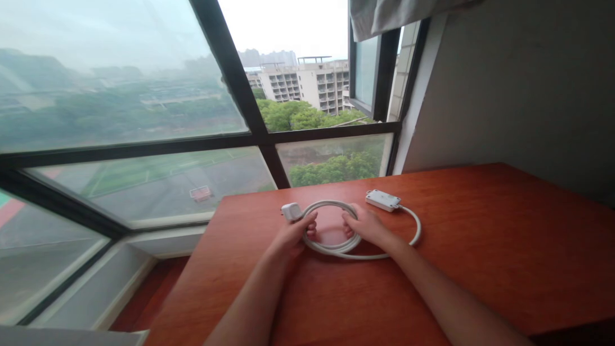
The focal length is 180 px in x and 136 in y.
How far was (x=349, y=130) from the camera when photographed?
0.648m

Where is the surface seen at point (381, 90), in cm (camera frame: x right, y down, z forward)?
(26.1, -38.6, 60.1)

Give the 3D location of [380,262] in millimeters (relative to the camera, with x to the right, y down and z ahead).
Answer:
(149, 241, 348)

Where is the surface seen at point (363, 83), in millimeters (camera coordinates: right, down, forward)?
(273, -576, 831)

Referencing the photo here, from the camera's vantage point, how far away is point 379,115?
67.2cm

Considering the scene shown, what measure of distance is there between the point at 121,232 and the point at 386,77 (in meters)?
1.736

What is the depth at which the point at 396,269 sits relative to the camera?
32.8cm

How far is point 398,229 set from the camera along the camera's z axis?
40.0 centimetres

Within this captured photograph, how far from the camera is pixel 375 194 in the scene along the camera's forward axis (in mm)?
489

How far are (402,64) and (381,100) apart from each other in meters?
0.211

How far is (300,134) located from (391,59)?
429 millimetres

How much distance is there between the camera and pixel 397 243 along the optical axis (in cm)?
30.1

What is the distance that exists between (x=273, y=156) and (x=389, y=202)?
488 mm

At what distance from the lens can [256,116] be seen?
597 mm

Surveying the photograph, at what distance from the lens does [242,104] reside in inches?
22.35

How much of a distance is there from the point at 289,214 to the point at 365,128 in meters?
0.500

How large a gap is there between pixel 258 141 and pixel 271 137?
1.98 inches

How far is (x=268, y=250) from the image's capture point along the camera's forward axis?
33.4cm
